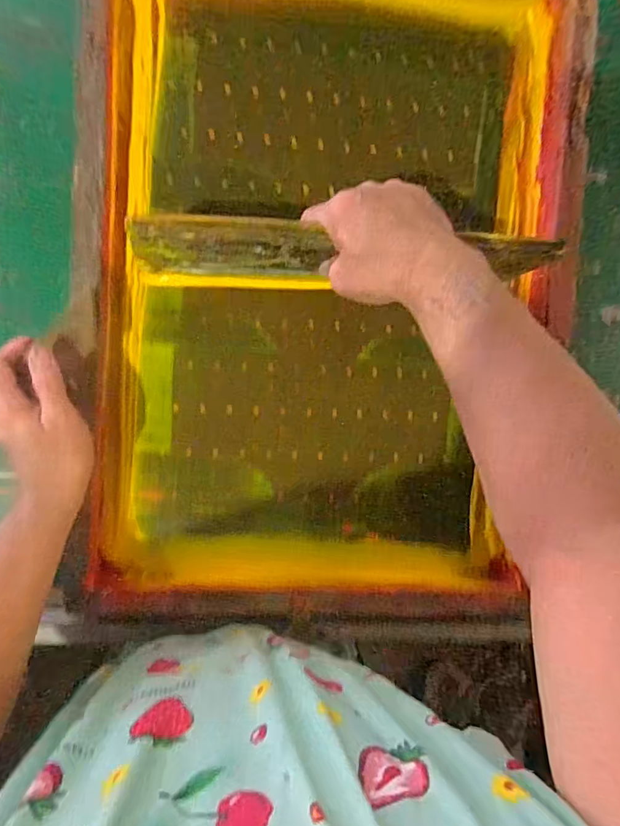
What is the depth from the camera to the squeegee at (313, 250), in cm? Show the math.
Edges: (126, 236), (557, 258)
Physical span parallel to the image plane ≈ 41.7 cm
Span in the image = √((557 − 126)² + (258 − 236)²) = 432 px
Focal length ≈ 480 px
Depth = focal length × physical span / span in the image = 480 × 41.7 / 432 = 46.3 cm
